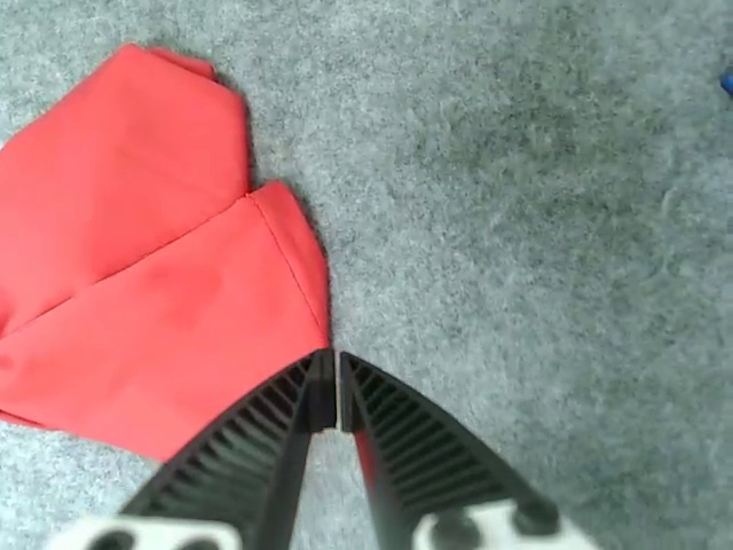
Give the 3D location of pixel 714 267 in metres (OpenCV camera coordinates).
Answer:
(0.152, -0.004, 0.226)

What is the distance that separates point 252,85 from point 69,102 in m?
0.079

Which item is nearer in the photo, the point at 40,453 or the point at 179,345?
the point at 179,345

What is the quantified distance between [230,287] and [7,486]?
17.2 centimetres

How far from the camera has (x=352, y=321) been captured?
0.800ft

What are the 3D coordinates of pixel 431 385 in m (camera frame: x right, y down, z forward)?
(0.031, 0.051, 0.242)

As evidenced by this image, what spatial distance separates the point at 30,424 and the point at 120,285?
8.3 cm

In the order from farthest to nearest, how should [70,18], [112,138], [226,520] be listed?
[70,18] > [112,138] > [226,520]

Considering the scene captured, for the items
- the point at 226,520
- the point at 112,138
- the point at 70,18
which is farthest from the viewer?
the point at 70,18

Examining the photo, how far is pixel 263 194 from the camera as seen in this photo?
0.226 metres

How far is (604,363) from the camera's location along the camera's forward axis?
0.234 metres

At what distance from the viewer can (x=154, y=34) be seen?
242mm

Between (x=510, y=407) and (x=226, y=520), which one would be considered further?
(x=510, y=407)

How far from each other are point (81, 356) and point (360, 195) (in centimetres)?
14.3

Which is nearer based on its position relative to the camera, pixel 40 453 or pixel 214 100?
pixel 214 100

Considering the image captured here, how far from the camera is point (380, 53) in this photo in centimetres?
23.2

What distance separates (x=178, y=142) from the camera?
223 millimetres

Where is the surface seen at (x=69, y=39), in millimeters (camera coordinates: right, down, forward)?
(-141, -113, 246)

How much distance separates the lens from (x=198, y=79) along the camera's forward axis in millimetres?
224

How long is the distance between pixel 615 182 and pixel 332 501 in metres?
0.196

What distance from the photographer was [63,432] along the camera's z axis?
0.265 meters

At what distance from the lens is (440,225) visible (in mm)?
236

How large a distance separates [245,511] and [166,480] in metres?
0.016
